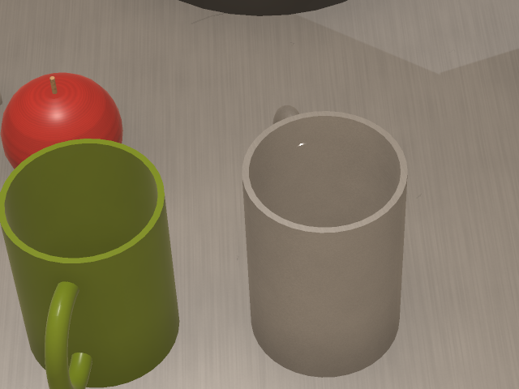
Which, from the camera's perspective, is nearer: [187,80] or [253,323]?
[253,323]

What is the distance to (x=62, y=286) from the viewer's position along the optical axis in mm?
680

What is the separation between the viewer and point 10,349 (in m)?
0.759

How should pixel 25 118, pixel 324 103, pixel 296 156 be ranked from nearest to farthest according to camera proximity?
pixel 296 156
pixel 25 118
pixel 324 103

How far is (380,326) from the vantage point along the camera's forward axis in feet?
2.392

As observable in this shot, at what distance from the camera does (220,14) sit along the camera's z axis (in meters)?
0.916

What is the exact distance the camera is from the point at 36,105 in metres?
0.790

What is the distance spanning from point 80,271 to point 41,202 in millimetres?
70

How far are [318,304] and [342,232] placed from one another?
49mm

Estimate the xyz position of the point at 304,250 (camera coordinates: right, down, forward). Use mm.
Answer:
(19, 24, 674)

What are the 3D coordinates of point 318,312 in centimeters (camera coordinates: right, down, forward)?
(2.6, 5.3, 70.5)

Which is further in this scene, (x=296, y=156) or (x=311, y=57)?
(x=311, y=57)

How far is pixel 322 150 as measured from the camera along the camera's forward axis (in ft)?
2.383

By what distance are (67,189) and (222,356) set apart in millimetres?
109

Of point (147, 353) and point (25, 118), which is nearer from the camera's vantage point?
point (147, 353)

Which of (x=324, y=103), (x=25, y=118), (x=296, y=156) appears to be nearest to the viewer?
(x=296, y=156)

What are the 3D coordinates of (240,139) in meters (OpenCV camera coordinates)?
(-0.010, -0.030, 0.848)

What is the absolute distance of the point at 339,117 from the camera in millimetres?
709

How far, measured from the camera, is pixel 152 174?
706 mm

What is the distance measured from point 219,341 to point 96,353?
0.066 meters

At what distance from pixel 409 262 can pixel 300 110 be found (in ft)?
0.397

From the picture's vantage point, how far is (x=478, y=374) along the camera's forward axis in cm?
74.1

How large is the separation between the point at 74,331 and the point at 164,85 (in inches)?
8.27
